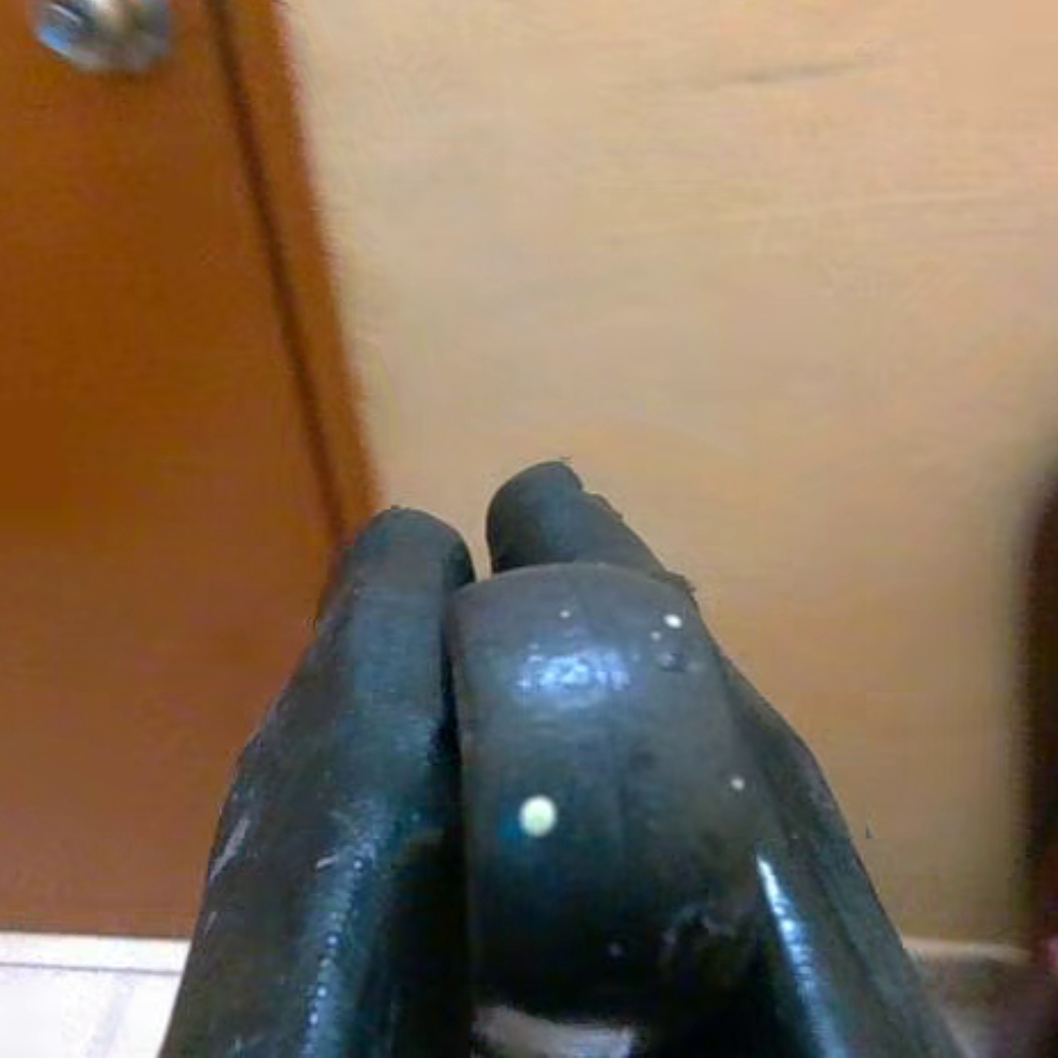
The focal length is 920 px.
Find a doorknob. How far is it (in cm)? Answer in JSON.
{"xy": [103, 10], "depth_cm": 46.2}
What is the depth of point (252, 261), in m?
0.55
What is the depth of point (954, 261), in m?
0.48
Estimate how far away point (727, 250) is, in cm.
49.9
